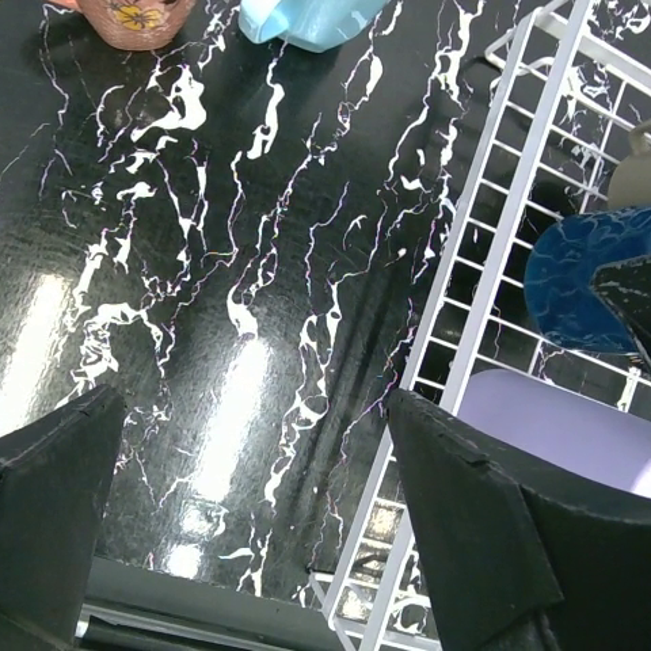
### How far away from the fingertips is the mug at (125, 23)?
roughly 21.9 cm

